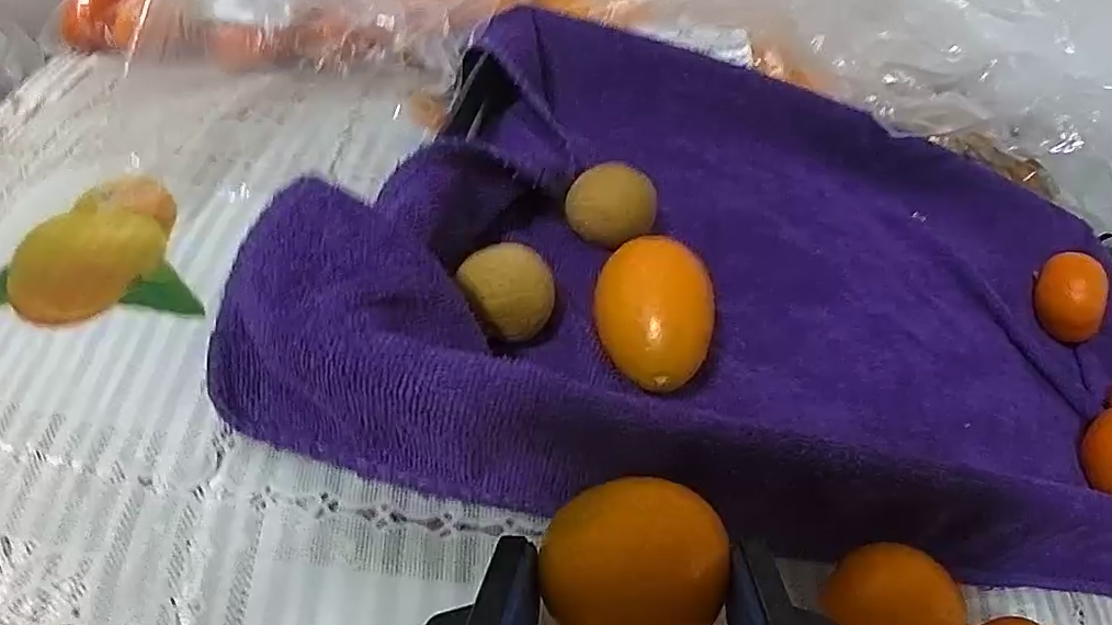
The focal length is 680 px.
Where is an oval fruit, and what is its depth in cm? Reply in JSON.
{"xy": [650, 294], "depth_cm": 16.3}
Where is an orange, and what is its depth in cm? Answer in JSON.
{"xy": [894, 601], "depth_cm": 13.3}
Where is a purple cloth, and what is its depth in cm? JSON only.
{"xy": [882, 388], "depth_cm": 20.7}
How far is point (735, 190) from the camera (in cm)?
26.0
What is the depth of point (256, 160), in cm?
19.6
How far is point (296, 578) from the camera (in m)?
0.122
